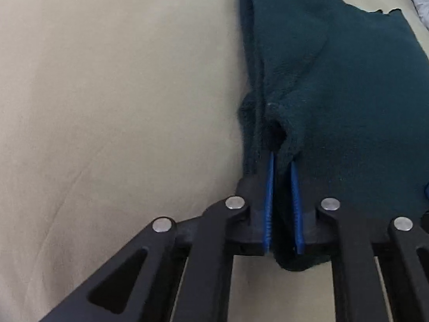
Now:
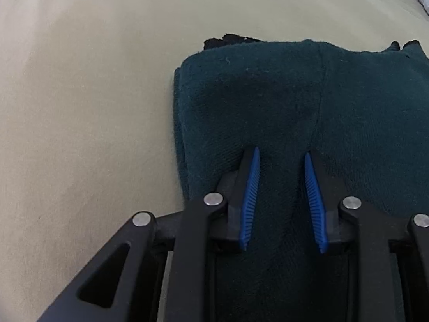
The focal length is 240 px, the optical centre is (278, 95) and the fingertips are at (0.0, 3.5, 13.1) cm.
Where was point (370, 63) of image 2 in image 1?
[360, 16]
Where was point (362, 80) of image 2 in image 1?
[353, 27]
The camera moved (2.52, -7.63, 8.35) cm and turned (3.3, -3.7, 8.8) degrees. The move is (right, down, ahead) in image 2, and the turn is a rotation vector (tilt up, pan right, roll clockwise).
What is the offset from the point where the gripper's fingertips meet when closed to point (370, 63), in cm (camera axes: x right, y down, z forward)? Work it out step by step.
Match in image 1: (360, 16)
Lens distortion: too large to triangulate
Estimated depth ~ 20.1 cm
Right of the camera ~ 8.2 cm
Down from the camera ~ -2.8 cm
Offset = (right, down, depth) - fingertips = (8.2, -2.8, 20.1) - (0.0, 3.5, 13.1) = (8.2, -6.3, 7.0) cm
Would closing now pinch that exact spot? no
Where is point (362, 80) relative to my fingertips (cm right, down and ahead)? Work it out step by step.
Match in image 1: (353, 27)
Lens distortion: too large to triangulate
Estimated depth ~ 18.1 cm
Right of the camera ~ 6.7 cm
Down from the camera ~ -1.2 cm
Offset = (right, down, depth) - fingertips = (6.7, -1.2, 18.1) - (0.0, 3.5, 13.1) = (6.7, -4.7, 5.0) cm
Would closing now pinch that exact spot? no
